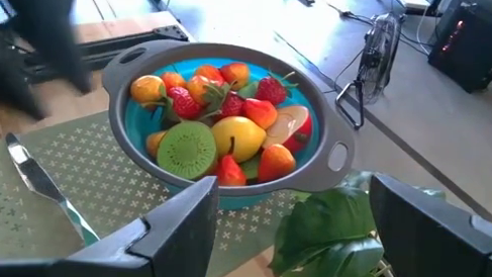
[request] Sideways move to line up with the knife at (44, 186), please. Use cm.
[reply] Left 21 cm.
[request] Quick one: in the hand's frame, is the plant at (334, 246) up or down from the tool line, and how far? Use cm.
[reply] Down 11 cm.
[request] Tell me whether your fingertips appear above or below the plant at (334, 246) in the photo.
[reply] Above.
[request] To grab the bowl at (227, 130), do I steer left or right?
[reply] Left.
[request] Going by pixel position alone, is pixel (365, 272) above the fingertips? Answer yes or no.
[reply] No.
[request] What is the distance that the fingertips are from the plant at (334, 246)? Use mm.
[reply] 157 mm.
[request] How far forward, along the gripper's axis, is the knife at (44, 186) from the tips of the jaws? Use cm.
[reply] 16 cm.
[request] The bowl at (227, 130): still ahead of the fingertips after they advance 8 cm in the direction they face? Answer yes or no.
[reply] Yes.
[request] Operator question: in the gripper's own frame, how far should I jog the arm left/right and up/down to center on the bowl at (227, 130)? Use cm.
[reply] Left 5 cm, down 5 cm.
